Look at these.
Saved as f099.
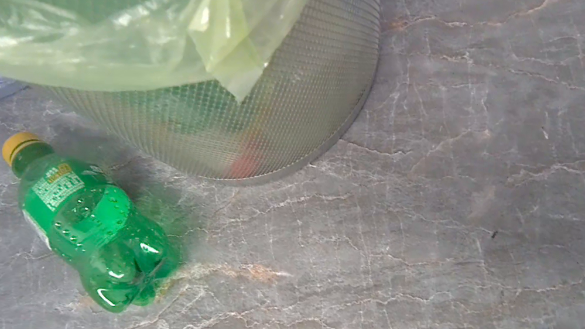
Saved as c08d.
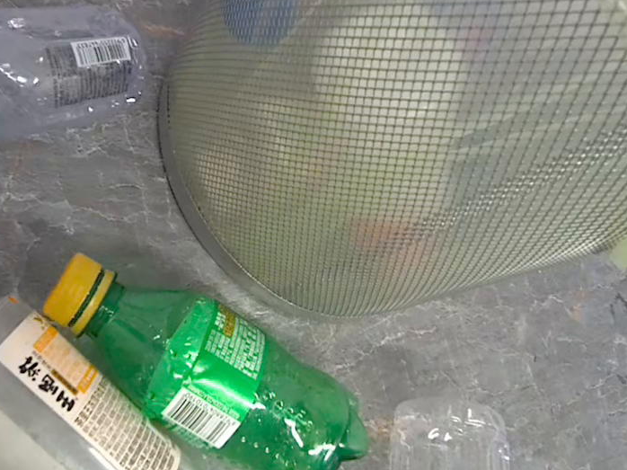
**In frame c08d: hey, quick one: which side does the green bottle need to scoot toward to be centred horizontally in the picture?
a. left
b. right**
b

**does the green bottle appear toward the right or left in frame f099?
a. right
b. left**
b

